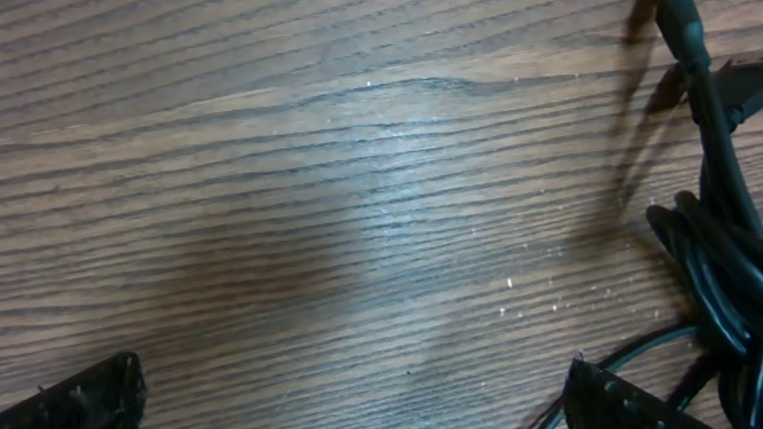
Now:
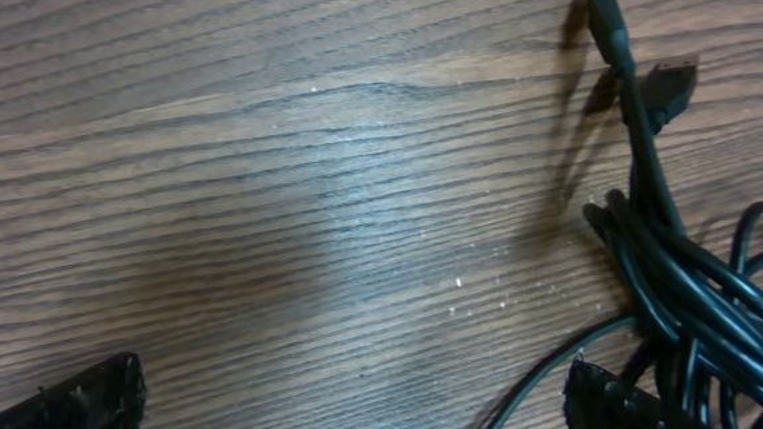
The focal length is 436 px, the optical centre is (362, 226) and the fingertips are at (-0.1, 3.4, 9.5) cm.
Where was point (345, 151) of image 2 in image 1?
[398, 147]
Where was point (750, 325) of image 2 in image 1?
out of view
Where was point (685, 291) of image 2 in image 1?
out of view
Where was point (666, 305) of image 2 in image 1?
[739, 314]
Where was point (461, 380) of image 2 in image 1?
[510, 382]
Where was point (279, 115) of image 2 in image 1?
[334, 109]
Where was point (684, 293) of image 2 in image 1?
out of view
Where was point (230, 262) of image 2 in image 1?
[282, 254]
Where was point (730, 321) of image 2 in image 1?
out of view
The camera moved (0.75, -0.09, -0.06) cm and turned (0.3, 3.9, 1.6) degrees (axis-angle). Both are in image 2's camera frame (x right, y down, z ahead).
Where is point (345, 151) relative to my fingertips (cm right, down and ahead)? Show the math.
Match in image 1: (398, 147)
Lens distortion: small
Without the rotation = (398, 147) rotated by (-0.3, -3.9, -1.6) degrees = (366, 149)
Parallax in x = 366 − 345 = 21 px
Pixels from centre = 366 − 362 = 4 px
Depth = (focal length × move right − pixels from centre × move ahead) / parallax = (436 × 0.75 − 4 × (-0.06)) / 21 = (327 − (-0.24)) / 21 = 327.24 / 21 = 15.6 cm
Right of the camera = (x − centre x) × depth / focal length = (345 − 362) × 15.6 / 436 = -0.6 cm
Down from the camera = (y − centre y) × depth / focal length = (151 − 226) × 15.6 / 436 = -2.7 cm
From the fingertips = (right, down, depth) − fingertips = (-0.6, -2.7, 15.6) − (-0.1, 3.4, 9.5) = (-0.5, -6.1, 6.1) cm
Would the fingertips close on that exact spot? no
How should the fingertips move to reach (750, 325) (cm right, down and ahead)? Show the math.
Match in image 1: out of view, so can't triangulate
Depth ≈ 10.4 cm
Right of the camera = (x − centre x) × depth / focal length = (750 − 362) × 10.4 / 436 = 9.3 cm
Down from the camera = (y − centre y) × depth / focal length = (325 − 226) × 10.4 / 436 = 2.4 cm
From the fingertips = (right, down, depth) − fingertips = (9.3, 2.4, 10.4) − (-0.1, 3.4, 9.5) = (9.4, -1.0, 0.9) cm
Would the fingertips close on that exact spot? no
